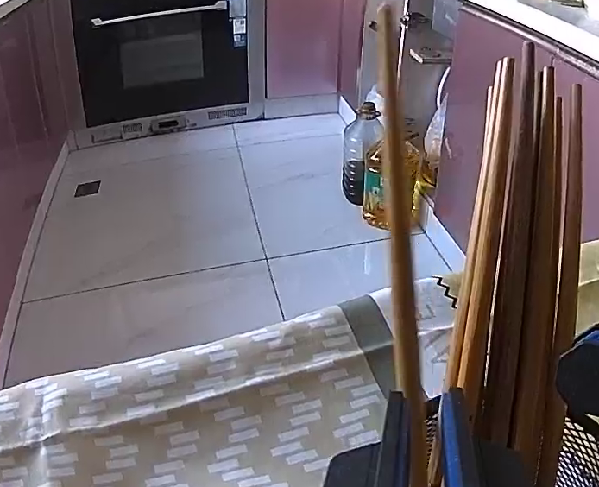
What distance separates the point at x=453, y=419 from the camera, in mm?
101 millimeters
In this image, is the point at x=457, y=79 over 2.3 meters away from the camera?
nope
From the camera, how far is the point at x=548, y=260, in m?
0.157 meters
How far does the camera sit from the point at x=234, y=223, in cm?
174.5 centimeters
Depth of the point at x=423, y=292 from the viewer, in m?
0.337 meters
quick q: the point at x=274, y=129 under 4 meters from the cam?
yep
